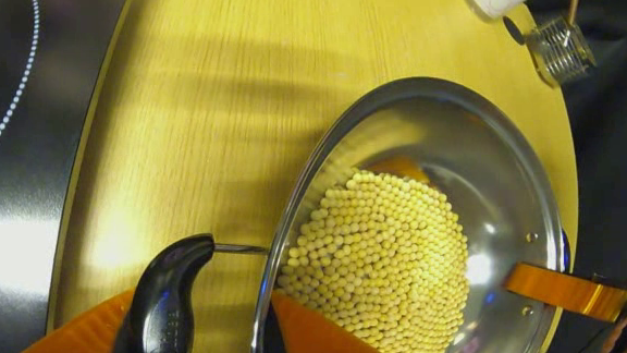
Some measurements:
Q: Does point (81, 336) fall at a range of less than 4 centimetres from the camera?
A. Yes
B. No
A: B
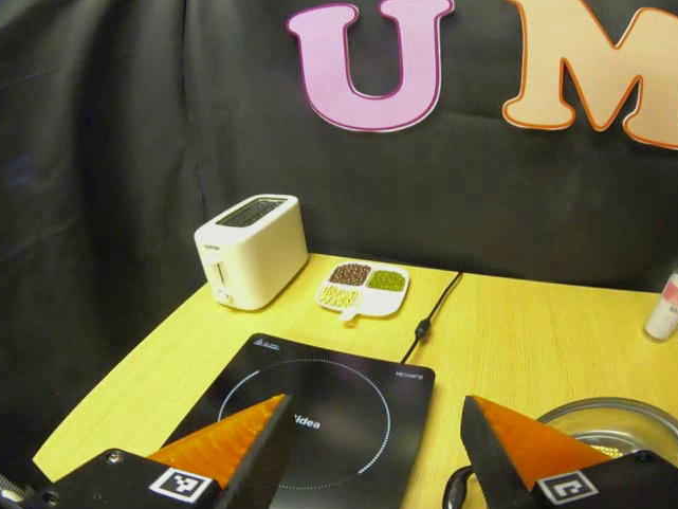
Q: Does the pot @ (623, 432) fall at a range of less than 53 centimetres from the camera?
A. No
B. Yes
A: B
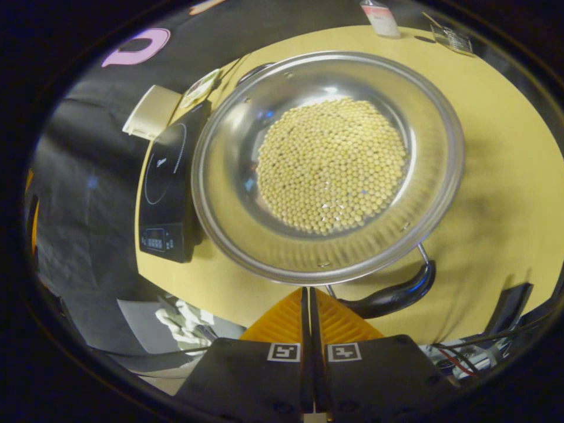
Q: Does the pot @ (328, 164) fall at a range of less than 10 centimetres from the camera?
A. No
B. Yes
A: A
